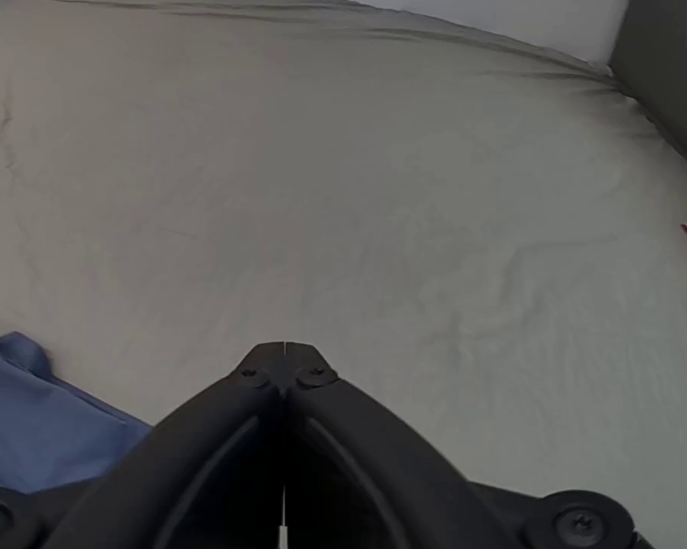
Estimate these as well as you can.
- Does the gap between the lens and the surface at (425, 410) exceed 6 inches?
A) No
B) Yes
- B)
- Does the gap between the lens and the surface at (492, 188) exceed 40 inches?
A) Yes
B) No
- B)
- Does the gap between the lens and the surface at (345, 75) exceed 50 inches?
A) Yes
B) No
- B)
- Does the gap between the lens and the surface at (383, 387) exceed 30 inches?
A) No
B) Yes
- A)
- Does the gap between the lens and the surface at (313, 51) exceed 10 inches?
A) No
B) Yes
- B)
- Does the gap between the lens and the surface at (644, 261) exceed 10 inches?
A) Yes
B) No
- A)
